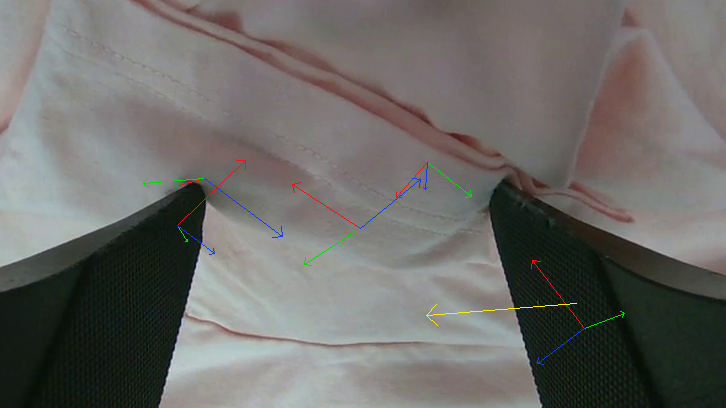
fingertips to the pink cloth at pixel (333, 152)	0.020 metres
